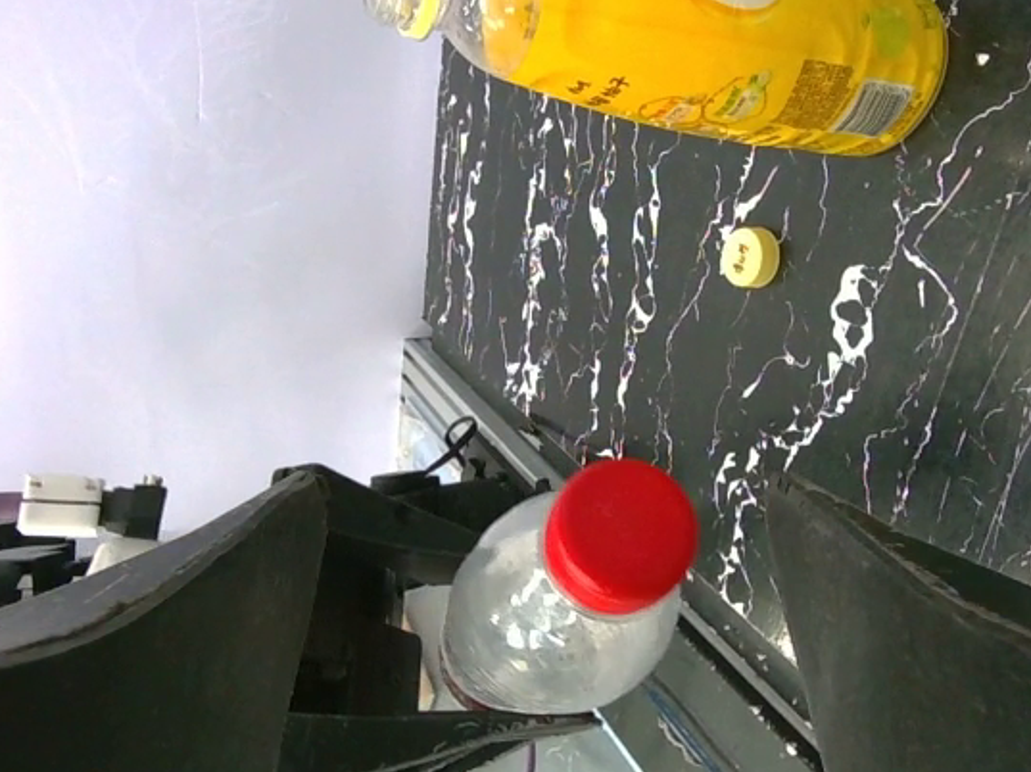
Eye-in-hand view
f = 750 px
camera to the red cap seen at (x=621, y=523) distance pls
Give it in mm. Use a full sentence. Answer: Along the camera's viewing axis, the red cap seen at (x=621, y=523) is 153 mm out.
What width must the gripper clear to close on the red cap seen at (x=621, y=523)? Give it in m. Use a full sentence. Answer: In reality, the red cap seen at (x=621, y=523) is 0.032 m wide.
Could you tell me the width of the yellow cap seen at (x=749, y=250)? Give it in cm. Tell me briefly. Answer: The yellow cap seen at (x=749, y=250) measures 2.9 cm across.
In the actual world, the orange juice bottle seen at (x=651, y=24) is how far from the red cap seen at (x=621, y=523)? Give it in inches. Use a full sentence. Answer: The 3D distance between the orange juice bottle seen at (x=651, y=24) and the red cap seen at (x=621, y=523) comes to 6.2 in.
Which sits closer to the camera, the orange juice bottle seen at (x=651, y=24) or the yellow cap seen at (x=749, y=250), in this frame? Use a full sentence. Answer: Comparing the orange juice bottle seen at (x=651, y=24) with the yellow cap seen at (x=749, y=250), the nearer to the camera is the orange juice bottle.
